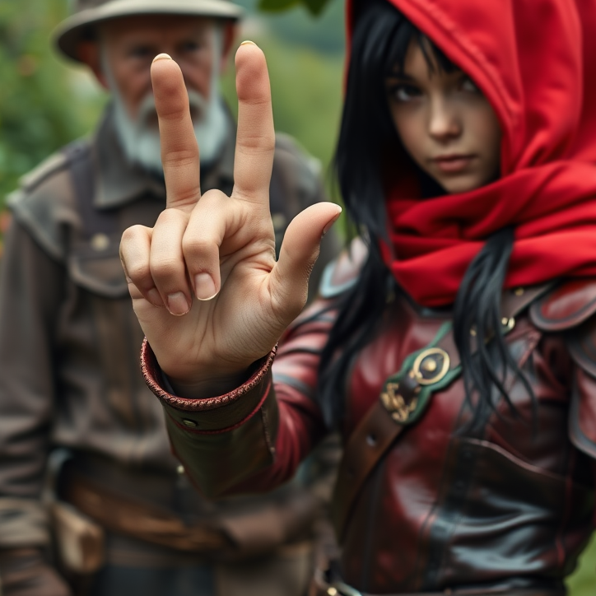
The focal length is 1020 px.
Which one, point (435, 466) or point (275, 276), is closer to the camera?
point (275, 276)

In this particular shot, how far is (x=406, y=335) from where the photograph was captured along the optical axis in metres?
1.61

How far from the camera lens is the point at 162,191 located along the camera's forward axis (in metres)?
2.50

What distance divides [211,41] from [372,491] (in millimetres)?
1355

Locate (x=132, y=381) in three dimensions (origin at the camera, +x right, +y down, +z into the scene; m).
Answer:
(-0.39, 0.20, 2.42)

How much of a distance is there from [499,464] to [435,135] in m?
0.50

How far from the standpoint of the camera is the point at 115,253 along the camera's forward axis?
7.94ft

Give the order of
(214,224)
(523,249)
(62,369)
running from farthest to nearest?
(62,369) > (523,249) > (214,224)

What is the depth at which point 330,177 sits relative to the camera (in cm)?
181

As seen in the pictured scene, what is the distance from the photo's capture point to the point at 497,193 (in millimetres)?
1503

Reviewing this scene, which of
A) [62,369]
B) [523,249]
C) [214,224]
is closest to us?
[214,224]

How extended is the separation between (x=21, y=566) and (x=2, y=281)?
67 centimetres

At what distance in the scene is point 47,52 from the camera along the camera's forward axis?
265 inches

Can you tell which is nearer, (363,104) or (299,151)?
(363,104)

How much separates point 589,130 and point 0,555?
1.64 m

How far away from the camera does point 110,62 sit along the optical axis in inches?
98.7

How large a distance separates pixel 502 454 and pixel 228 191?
1.27 m

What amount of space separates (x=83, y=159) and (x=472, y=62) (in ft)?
4.46

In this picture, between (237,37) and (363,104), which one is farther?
(237,37)

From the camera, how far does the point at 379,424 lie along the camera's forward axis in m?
1.57

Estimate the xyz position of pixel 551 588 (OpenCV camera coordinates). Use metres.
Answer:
(0.37, 0.43, 1.52)

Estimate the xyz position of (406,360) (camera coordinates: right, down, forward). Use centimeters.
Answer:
(17, 10, 157)

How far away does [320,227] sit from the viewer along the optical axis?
117 cm
